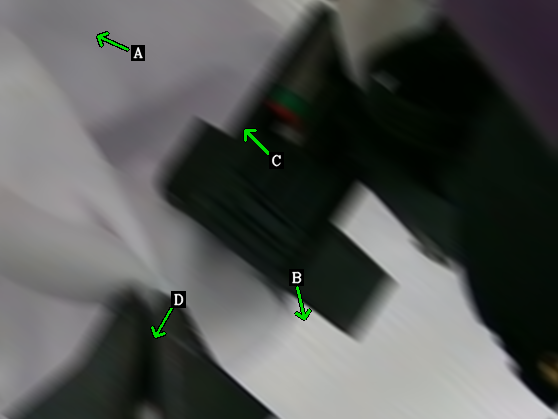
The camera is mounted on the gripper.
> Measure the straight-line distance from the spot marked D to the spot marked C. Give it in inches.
3.1 inches
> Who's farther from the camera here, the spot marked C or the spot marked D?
the spot marked C
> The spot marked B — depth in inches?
15.5 inches
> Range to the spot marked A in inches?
13.7 inches
